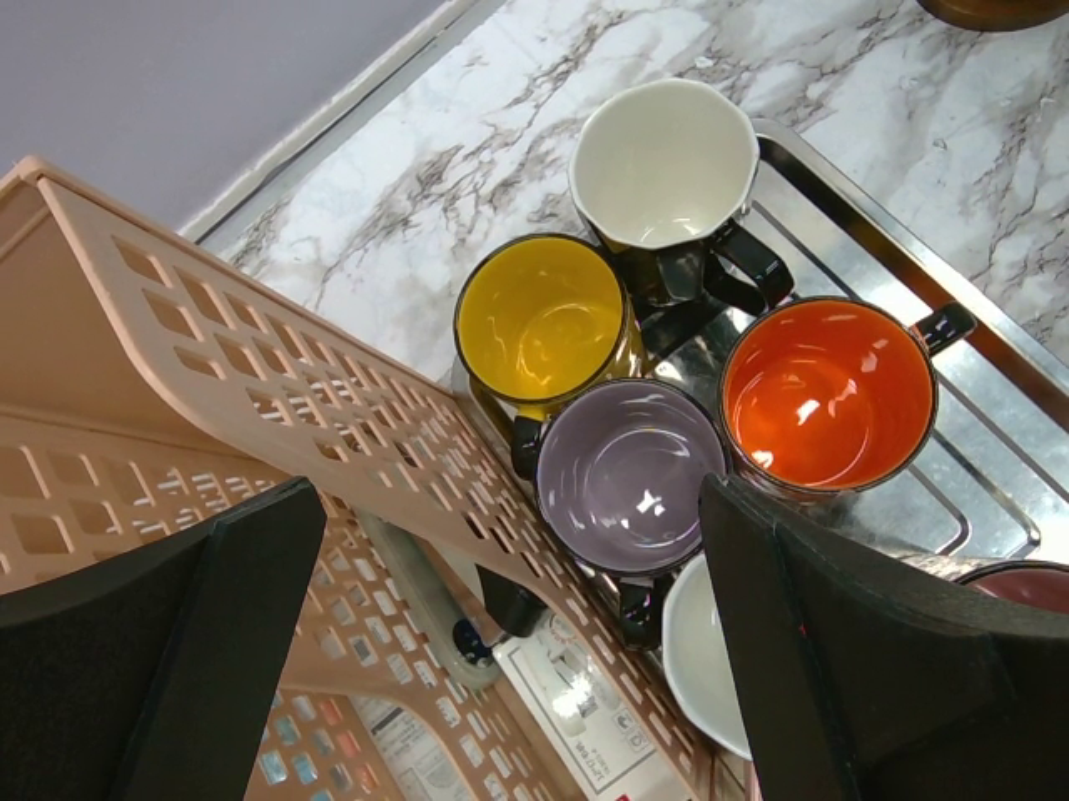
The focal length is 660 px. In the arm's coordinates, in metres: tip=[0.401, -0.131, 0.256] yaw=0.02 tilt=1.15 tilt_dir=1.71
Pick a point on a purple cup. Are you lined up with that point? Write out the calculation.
Purple cup: pixel (628, 451)
Where the gripper would land if lowered straight down: (629, 542)
Gap right in the picture ≈ 0.001 m
Gap up in the picture ≈ 0.051 m
Picture right, in the arm's axes = (cos(yaw), sin(yaw)) = (cos(0.02), sin(0.02)) = (1.000, 0.020)
Picture up, in the arm's axes = (-sin(yaw), cos(yaw)) = (-0.020, 1.000)
Move = gap right * picture right + gap up * picture up = 0.001 * (1.000, 0.020) + 0.051 * (-0.020, 1.000) = (0.000, 0.051) m
New position = tip + move = (0.401, -0.131) + (0.000, 0.051) = (0.401, -0.080) m
Length of the move = sqrt(0.000^2 + 0.051^2) = 0.051 m
Lined up (within 0.02 m)? 0.051 >= 0.02, so no
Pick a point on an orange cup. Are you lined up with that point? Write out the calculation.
Orange cup: pixel (829, 391)
Where the gripper would land if lowered straight down: (629, 542)
Gap right in the picture ≈ 0.111 m
Gap up in the picture ≈ 0.078 m
Picture right, in the arm's axes = (cos(yaw), sin(yaw)) = (cos(0.02), sin(0.02)) = (1.000, 0.020)
Picture up, in the arm's axes = (-sin(yaw), cos(yaw)) = (-0.020, 1.000)
Move = gap right * picture right + gap up * picture up = 0.111 * (1.000, 0.020) + 0.078 * (-0.020, 1.000) = (0.109, 0.080) m
New position = tip + move = (0.401, -0.131) + (0.109, 0.080) = (0.510, -0.051) m
Length of the move = sqrt(0.109^2 + 0.080^2) = 0.135 m
Lined up (within 0.02 m)? 0.135 >= 0.02, so no
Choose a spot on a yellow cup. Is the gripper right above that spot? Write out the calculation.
Yellow cup: pixel (543, 324)
Where the gripper would land if lowered straight down: (629, 542)
Gap right in the picture ≈ -0.046 m
Gap up in the picture ≈ 0.132 m
Picture right, in the arm's axes = (cos(yaw), sin(yaw)) = (cos(0.02), sin(0.02)) = (1.000, 0.020)
Picture up, in the arm's axes = (-sin(yaw), cos(yaw)) = (-0.020, 1.000)
Move = gap right * picture right + gap up * picture up = -0.046 * (1.000, 0.020) + 0.132 * (-0.020, 1.000) = (-0.049, 0.131) m
New position = tip + move = (0.401, -0.131) + (-0.049, 0.131) = (0.352, 0.000) m
Length of the move = sqrt((-0.049)^2 + 0.131^2) = 0.140 m
Lined up (within 0.02 m)? 0.140 >= 0.02, so no
